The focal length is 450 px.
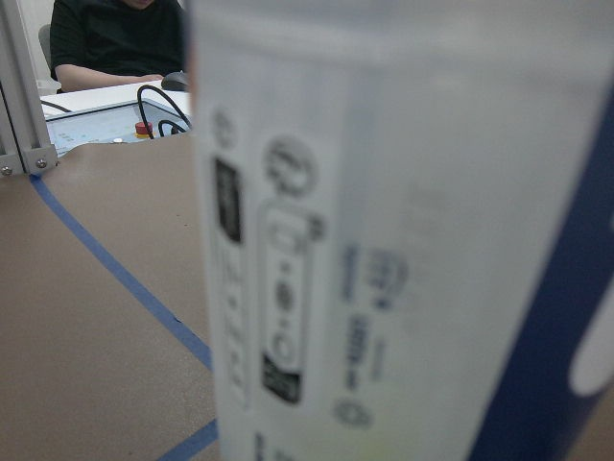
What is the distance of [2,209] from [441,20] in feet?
1.431

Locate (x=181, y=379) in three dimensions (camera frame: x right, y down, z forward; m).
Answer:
(-0.071, 0.084, 0.254)

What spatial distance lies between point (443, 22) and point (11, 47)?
0.457 meters

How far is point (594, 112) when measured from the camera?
8.7 centimetres

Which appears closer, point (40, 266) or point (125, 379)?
point (125, 379)

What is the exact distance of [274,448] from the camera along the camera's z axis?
0.411 feet

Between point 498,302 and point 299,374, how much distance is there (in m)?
0.042

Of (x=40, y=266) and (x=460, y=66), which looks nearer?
(x=460, y=66)

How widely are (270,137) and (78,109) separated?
3.229 feet

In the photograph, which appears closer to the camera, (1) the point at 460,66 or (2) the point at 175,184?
(1) the point at 460,66

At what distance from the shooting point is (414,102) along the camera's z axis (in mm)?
93

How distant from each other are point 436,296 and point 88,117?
918 mm

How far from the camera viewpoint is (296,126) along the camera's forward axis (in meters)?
0.104

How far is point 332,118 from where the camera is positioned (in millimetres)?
100

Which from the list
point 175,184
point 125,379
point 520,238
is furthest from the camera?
point 175,184

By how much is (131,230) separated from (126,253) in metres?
0.036

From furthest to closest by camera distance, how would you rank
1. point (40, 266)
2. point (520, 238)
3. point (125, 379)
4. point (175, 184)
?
point (175, 184), point (40, 266), point (125, 379), point (520, 238)

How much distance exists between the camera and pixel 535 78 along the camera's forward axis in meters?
0.087

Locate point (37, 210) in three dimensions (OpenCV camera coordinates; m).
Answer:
(-0.245, -0.020, 0.404)

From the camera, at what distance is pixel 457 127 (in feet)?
0.302

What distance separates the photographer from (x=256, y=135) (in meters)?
0.109

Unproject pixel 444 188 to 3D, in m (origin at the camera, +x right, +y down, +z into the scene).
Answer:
(0.030, -0.009, 0.096)

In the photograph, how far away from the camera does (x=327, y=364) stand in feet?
0.294
